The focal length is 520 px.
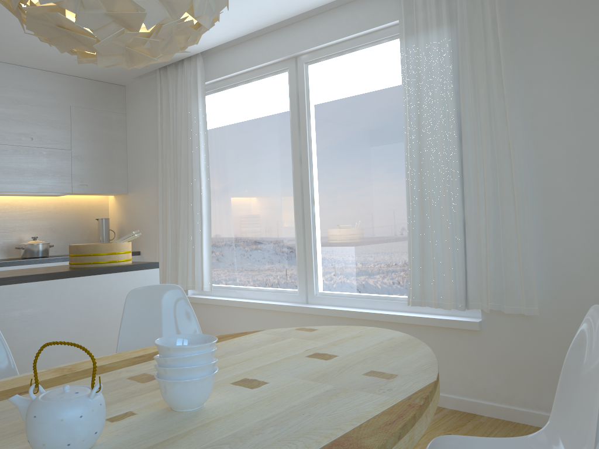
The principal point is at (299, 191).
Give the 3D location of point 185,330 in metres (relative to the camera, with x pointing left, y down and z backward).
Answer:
(0.53, 0.65, -2.41)

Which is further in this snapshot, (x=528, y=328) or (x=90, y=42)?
(x=528, y=328)

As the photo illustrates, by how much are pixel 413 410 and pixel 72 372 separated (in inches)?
41.8

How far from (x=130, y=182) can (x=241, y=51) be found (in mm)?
1967

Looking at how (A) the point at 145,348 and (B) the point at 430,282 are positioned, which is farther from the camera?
(B) the point at 430,282

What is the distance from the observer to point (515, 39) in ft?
9.59

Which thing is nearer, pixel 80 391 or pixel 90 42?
pixel 80 391

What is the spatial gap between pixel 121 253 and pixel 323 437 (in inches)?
98.0

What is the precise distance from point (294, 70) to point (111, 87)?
7.65 ft

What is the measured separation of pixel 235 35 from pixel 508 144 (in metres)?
2.36

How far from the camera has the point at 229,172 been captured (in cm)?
457

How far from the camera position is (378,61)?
11.8 ft

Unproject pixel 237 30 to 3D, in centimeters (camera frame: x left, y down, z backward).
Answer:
(49, -128, -410)

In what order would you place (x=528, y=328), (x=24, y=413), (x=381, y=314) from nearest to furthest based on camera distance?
1. (x=24, y=413)
2. (x=528, y=328)
3. (x=381, y=314)

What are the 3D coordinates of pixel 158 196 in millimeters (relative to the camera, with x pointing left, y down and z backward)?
(1346, 47, -4953)

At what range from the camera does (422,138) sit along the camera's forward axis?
125 inches

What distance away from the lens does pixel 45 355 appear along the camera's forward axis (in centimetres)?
275

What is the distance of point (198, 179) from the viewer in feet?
15.1

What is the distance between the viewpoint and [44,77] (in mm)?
4856

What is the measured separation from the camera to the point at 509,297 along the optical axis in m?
2.83

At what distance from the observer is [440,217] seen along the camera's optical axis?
3.09 metres

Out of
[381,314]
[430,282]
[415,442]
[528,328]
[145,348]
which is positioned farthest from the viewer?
[381,314]

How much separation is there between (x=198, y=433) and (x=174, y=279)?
3.80 metres
